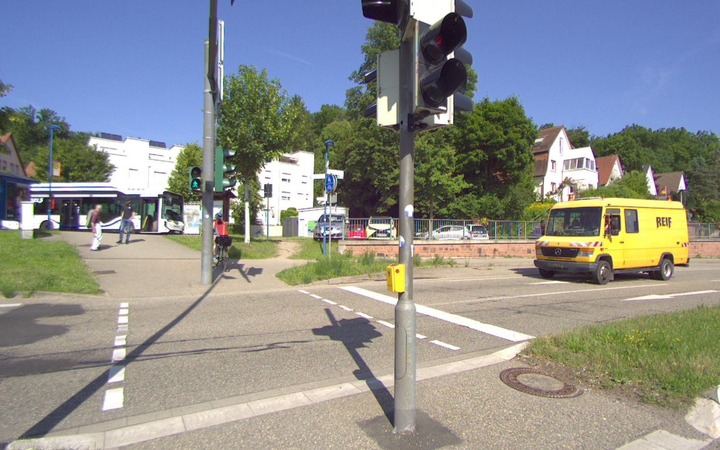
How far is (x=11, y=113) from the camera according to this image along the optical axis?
1629cm

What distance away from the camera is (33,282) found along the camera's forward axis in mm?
7949

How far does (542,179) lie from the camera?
42.5 meters

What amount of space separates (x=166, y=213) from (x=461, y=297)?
20.7 meters

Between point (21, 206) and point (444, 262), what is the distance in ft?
56.9

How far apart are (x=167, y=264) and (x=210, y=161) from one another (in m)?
3.56

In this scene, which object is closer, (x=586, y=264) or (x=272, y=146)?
(x=586, y=264)

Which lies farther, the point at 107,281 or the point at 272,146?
the point at 272,146

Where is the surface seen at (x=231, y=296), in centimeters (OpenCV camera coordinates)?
(-263, 141, 796)

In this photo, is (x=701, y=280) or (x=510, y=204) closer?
(x=701, y=280)

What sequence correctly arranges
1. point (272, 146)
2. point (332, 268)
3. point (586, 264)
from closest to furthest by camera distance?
1. point (332, 268)
2. point (586, 264)
3. point (272, 146)

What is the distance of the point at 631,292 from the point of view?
30.5 ft

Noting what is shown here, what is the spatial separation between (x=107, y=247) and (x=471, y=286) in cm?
1252

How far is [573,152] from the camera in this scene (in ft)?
146

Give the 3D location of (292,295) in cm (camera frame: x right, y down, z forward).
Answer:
(-141, 141, 803)

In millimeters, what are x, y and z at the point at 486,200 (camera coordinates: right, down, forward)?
(11406, -2163, 35307)

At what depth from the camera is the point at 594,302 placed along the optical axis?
793 cm

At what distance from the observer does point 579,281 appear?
11.2 metres

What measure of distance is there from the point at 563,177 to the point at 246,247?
3158 centimetres

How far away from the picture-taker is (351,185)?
45810 millimetres

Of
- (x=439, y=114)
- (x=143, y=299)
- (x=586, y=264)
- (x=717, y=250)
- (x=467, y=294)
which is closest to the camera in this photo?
(x=439, y=114)

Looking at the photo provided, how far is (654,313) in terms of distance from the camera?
5969mm

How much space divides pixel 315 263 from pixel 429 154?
471 inches
